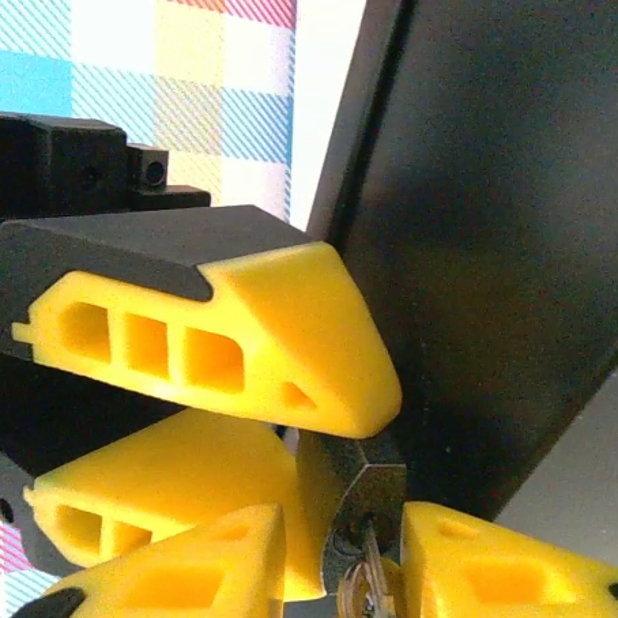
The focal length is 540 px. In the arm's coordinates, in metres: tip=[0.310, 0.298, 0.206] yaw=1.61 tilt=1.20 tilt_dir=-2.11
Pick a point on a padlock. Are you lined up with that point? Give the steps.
Padlock: at (364, 494)
Where the gripper would land if lowered vertically: (341, 530)
Error right in the image ≈ 0.007 m
Error up in the image ≈ 0.007 m
Image right, in the arm's axes = (cos(yaw), sin(yaw)) = (cos(1.61), sin(1.61)) = (-0.039, 0.999)
Image up, in the arm's axes = (-sin(yaw), cos(yaw)) = (-0.999, -0.039)
Move = error right × image right + error up × image up = 0.007 × (-0.039, 0.999) + 0.007 × (-0.999, -0.039) = (-0.007, 0.007) m
Goal = tip + move = (0.310, 0.298) + (-0.007, 0.007) = (0.303, 0.305) m
Length of the move = √((-0.007)² + 0.007²) = 0.010 m
Lined up (within 0.02 m)? 0.010 < 0.02, so yes
